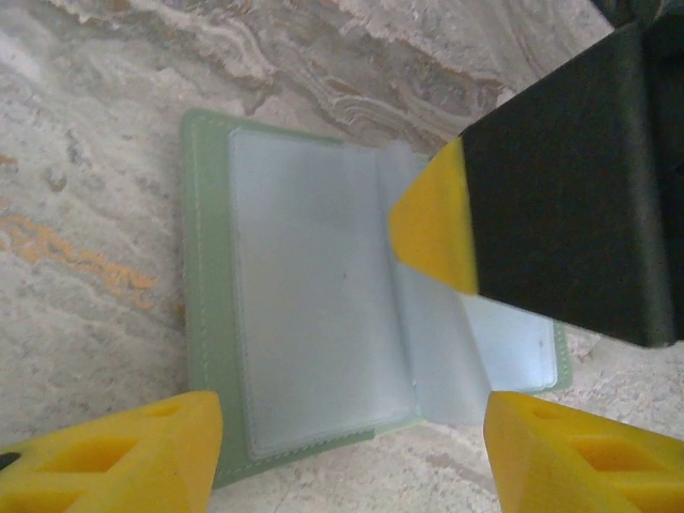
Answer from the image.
Is distance camera to the spot at x=263, y=498 smaller than 0.07 metres? Format: JSON
Answer: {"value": false}
which of the spot at x=177, y=317 and the spot at x=285, y=78 does the camera see from farther away
Format: JSON
Answer: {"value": "spot at x=285, y=78"}
Need the farther of the card holder at x=214, y=321 and the spot at x=488, y=152 from the camera. Format: JSON
Answer: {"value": "card holder at x=214, y=321"}
